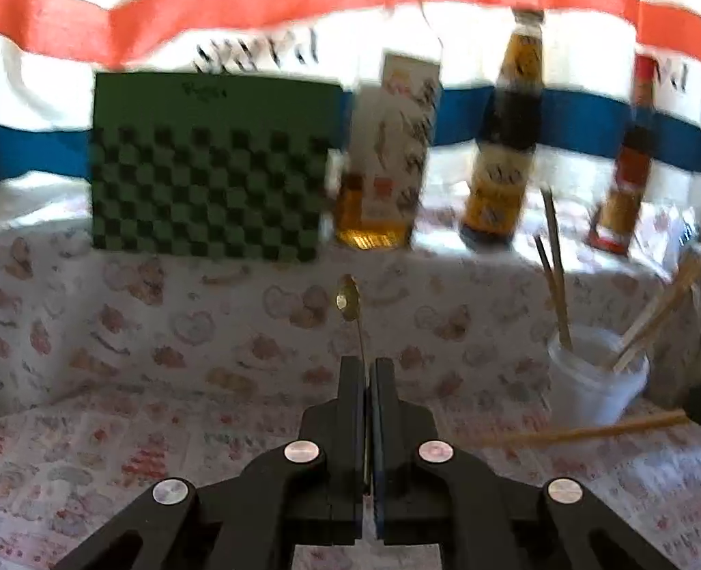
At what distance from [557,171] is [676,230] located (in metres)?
0.247

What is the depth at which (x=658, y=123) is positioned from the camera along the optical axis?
1.241 ft

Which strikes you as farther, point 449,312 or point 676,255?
point 676,255

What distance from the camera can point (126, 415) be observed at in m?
0.316

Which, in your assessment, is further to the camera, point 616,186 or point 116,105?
point 616,186

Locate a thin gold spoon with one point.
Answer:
[350, 303]

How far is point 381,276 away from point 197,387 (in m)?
0.191

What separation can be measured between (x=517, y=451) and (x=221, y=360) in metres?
0.276

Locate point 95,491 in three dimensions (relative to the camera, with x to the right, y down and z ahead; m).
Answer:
(-0.183, 0.151, 0.235)

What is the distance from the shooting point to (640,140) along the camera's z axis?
0.391m

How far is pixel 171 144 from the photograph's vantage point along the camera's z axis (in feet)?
0.826

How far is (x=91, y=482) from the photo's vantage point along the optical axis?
0.241 m

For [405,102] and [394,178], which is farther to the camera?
[394,178]

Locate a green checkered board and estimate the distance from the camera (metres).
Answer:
[212, 167], 0.264 metres

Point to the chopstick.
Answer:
(562, 436)

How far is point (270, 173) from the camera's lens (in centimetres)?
27.4

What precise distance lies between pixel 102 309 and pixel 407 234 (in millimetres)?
271

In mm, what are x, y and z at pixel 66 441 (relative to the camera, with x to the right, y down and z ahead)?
(-235, 134, 273)

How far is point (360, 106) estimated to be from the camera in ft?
1.019

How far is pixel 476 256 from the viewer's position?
1.227 ft
